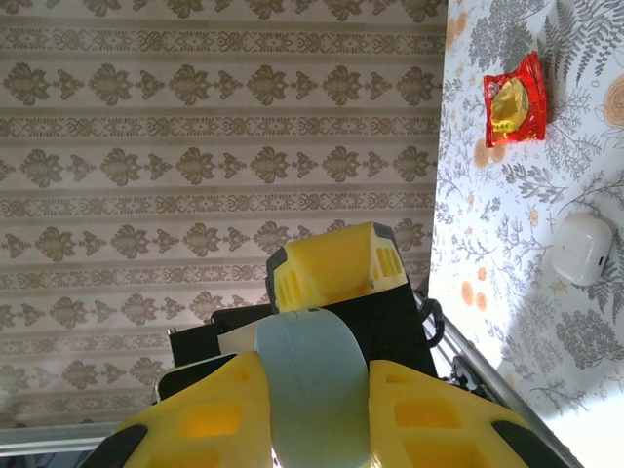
<question>What's the camera depth reading for the surface at <593, 306>, in cm? No need to be exact.</question>
<answer>33</answer>
<question>Work out how far the surface at <313, 96> is from the camera's viewpoint. Answer in cm. No need to be exact.</question>
<answer>69</answer>
<question>Tell me how far into the scene the surface at <83, 136> sits, measured from the camera. Answer in cm. No need to be exact.</question>
<answer>67</answer>
<question>Camera-to-surface at <592, 428> range, in cm? No need to be exact.</question>
<answer>34</answer>
<question>How far into the scene is the surface at <23, 323>, counting from the camera, in cm? No need to be exact.</question>
<answer>75</answer>
<question>Tell me the distance from the viewpoint to the surface at <37, 130>. Answer in cm. No need to be exact.</question>
<answer>66</answer>
<question>What's the z-distance of the surface at <399, 122> from the camera, in cm? No need to be exact.</question>
<answer>72</answer>
